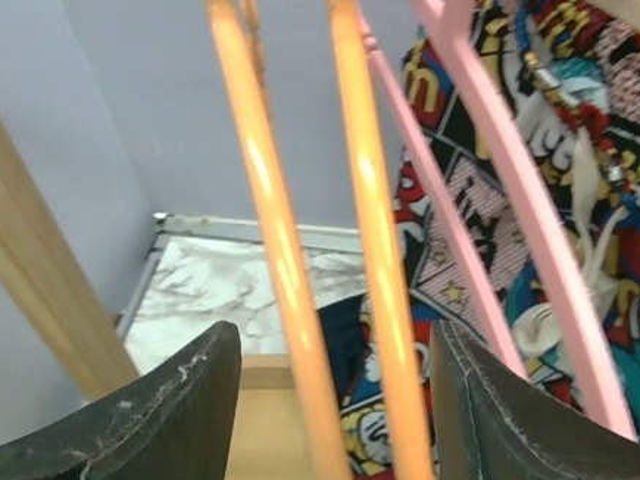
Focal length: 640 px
### which one closer to camera, the spot at x=620, y=407 or the spot at x=337, y=105?
Comparing the spot at x=620, y=407 with the spot at x=337, y=105, the nearer to the camera is the spot at x=620, y=407.

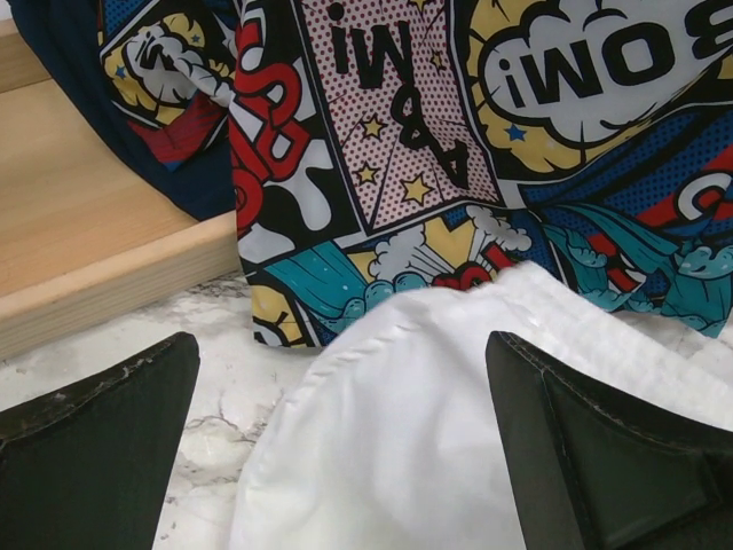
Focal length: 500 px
### which one closer to camera, the spot at x=72, y=89 or the spot at x=706, y=117?
Comparing the spot at x=72, y=89 with the spot at x=706, y=117, the nearer to the camera is the spot at x=706, y=117.

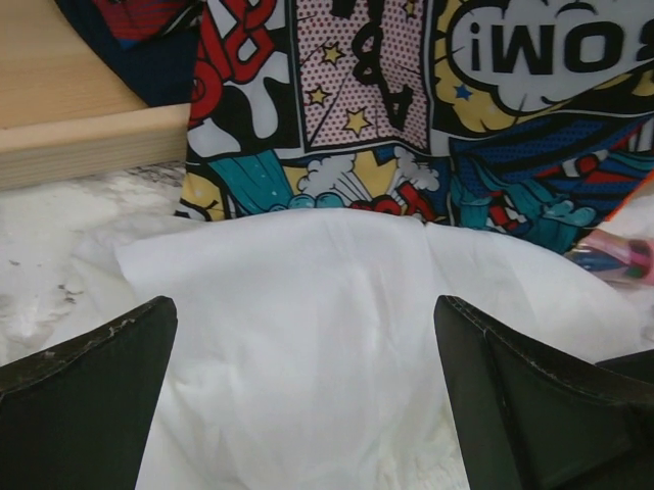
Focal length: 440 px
### which one closer to camera, the spot at x=117, y=86 or the spot at x=302, y=418?
Comparing the spot at x=117, y=86 with the spot at x=302, y=418, the nearer to the camera is the spot at x=302, y=418.

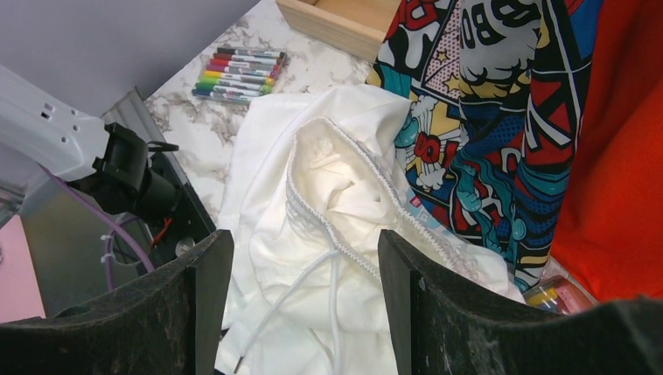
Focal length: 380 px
### which one closer to camera, the spot at x=394, y=27 or the spot at x=221, y=41?
Comparing the spot at x=394, y=27 with the spot at x=221, y=41, the nearer to the camera is the spot at x=394, y=27.

